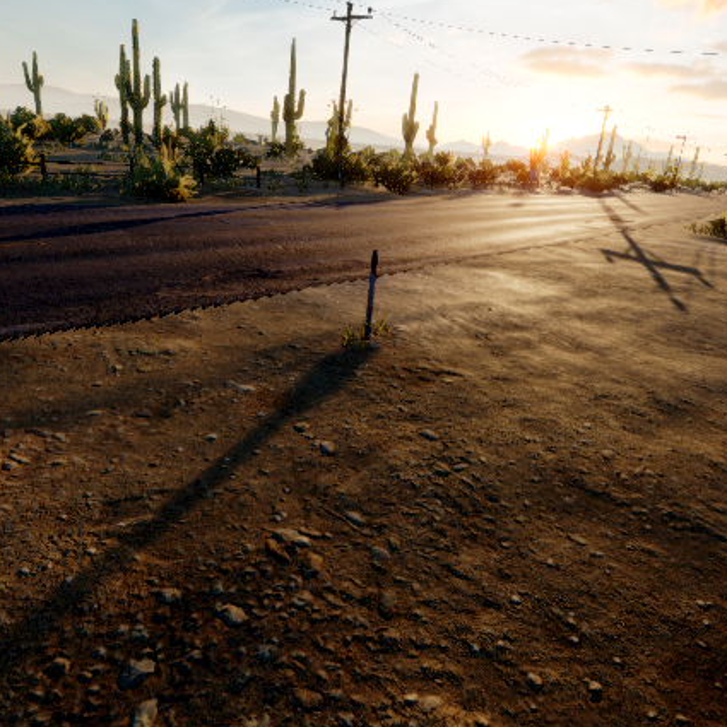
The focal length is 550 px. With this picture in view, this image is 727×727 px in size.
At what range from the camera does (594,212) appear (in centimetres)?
2697

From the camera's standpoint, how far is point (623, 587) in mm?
3380

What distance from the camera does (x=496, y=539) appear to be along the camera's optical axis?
3646 mm

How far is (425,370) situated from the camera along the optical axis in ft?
19.8

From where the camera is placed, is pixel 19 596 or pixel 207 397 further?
pixel 207 397

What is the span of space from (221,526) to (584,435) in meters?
3.30

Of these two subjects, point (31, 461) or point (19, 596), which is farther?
point (31, 461)

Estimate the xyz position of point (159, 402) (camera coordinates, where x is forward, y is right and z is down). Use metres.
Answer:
(4.84, -1.74, 0.32)

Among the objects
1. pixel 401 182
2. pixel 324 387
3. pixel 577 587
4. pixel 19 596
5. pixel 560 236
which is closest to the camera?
pixel 19 596

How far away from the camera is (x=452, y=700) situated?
2.59 m

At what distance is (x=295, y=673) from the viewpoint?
2.65 metres

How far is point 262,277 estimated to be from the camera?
8.68 meters

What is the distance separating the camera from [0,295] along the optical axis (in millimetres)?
6804

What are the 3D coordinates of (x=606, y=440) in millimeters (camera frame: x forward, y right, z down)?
(4974, 2251, 699)

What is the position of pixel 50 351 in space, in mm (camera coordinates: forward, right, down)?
(5540, -3043, -136)

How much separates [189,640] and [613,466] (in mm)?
3503

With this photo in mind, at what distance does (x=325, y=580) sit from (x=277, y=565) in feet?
0.98

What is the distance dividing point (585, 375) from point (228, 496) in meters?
4.48

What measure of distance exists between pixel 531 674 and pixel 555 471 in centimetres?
196

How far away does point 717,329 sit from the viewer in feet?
29.4

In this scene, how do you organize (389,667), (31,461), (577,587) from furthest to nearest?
(31,461)
(577,587)
(389,667)

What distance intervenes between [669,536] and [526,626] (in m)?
1.57

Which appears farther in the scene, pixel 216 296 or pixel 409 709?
pixel 216 296
